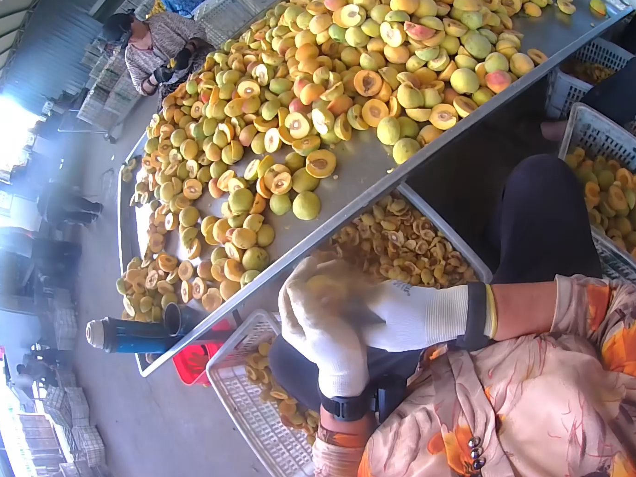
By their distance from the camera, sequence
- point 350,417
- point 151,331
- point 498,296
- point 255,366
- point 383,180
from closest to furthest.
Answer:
point 498,296, point 350,417, point 383,180, point 151,331, point 255,366

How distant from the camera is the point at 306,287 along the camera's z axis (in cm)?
29.6

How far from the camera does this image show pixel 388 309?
283mm

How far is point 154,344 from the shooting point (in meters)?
0.680

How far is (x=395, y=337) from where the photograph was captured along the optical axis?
0.279 m

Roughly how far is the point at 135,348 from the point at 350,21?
1.006 metres

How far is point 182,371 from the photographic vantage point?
3.099 ft

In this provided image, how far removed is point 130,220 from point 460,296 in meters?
1.298

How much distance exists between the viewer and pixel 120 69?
84.61 inches

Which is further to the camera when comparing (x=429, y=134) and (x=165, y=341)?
(x=165, y=341)

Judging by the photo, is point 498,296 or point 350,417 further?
point 350,417

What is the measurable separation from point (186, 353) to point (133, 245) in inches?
19.95

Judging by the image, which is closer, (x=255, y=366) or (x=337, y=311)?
(x=337, y=311)

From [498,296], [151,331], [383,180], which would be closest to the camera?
[498,296]

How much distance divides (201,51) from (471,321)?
1681 mm

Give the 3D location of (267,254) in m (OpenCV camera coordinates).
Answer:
(-0.116, 0.037, 0.648)

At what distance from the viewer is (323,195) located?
24.70 inches

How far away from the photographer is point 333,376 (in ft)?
0.964

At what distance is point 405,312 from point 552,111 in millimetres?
959

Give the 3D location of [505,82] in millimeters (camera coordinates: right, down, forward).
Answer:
(369, -319, 414)

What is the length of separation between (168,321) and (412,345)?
71.2 cm

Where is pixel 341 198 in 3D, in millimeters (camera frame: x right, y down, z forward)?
(48, -85, 596)

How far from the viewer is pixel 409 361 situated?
0.405 metres
